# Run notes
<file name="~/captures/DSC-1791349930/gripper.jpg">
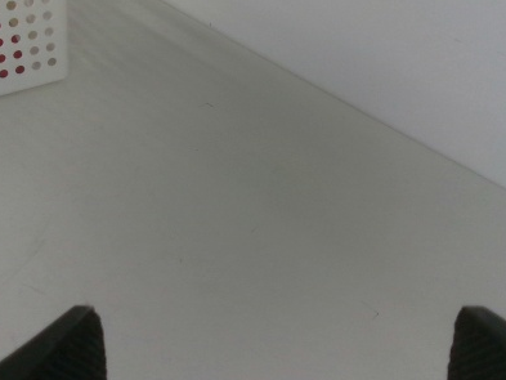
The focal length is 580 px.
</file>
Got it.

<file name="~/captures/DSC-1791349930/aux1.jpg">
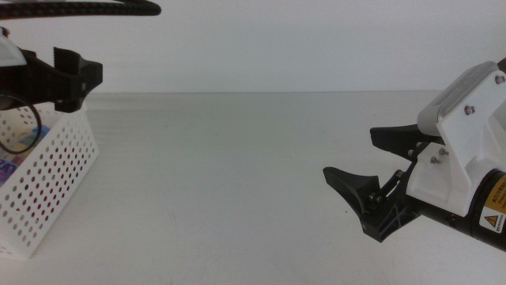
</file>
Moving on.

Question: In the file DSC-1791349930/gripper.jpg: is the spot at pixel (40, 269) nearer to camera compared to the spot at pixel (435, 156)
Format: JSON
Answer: {"answer": true}

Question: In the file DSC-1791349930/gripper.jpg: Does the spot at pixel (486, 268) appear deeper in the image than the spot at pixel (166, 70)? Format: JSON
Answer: {"answer": false}

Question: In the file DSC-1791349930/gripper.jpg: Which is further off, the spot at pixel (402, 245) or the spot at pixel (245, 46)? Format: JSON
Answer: {"answer": "spot at pixel (245, 46)"}

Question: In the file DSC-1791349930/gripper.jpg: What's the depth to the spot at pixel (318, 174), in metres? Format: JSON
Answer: {"answer_m": 0.525}

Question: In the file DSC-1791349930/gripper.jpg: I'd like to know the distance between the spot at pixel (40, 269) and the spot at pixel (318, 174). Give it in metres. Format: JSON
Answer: {"answer_m": 0.248}

